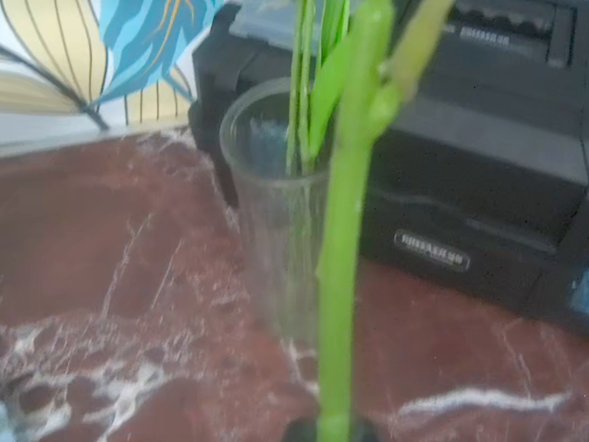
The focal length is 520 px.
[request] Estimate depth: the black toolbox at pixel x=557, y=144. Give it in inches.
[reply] about 12.0 in
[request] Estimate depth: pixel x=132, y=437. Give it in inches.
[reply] about 16.0 in
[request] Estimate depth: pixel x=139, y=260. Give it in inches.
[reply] about 19.2 in
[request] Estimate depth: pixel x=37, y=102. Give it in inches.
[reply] about 22.3 in
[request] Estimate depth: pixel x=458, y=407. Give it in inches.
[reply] about 15.9 in
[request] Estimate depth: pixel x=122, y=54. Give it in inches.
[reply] about 21.4 in
